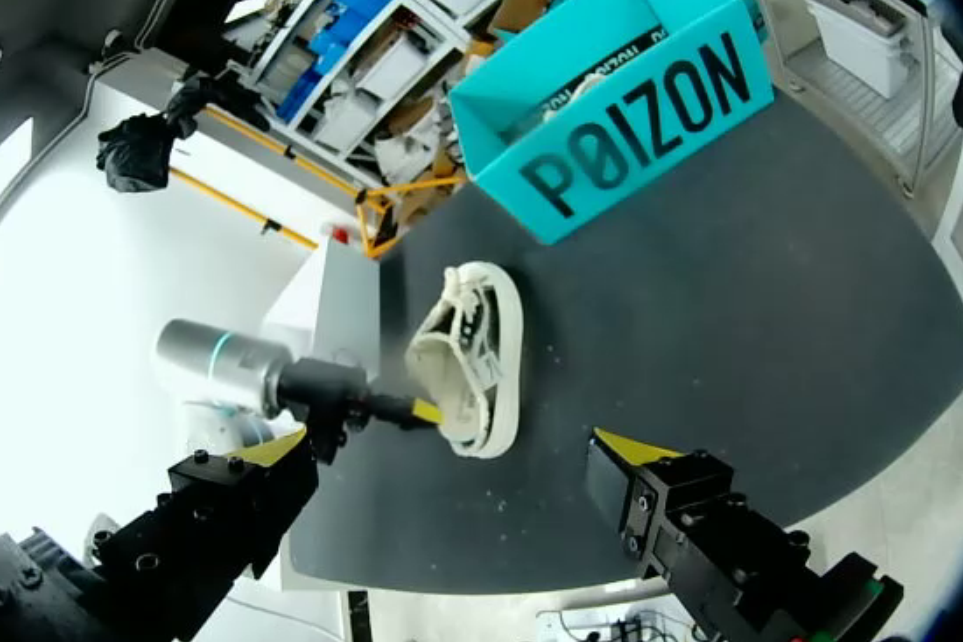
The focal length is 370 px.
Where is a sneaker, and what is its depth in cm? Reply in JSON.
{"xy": [464, 348], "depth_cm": 39.5}
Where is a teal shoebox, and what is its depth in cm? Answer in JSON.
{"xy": [559, 151], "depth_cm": 36.3}
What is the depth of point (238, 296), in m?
1.817
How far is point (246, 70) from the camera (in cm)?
195.2
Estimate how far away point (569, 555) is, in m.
0.295
